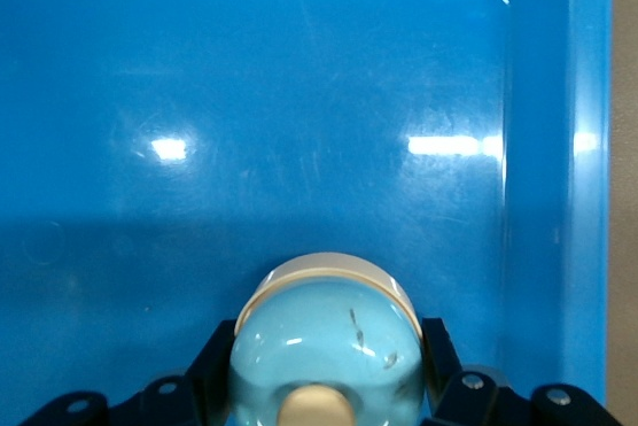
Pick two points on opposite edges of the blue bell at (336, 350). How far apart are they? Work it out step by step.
Real size ≈ 5.6 cm
Edge pixels: (231, 350), (423, 350)
Apparent size = 423 - 231 = 192 px
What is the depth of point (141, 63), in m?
0.169
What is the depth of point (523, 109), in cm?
16.1
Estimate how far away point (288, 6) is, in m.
0.170
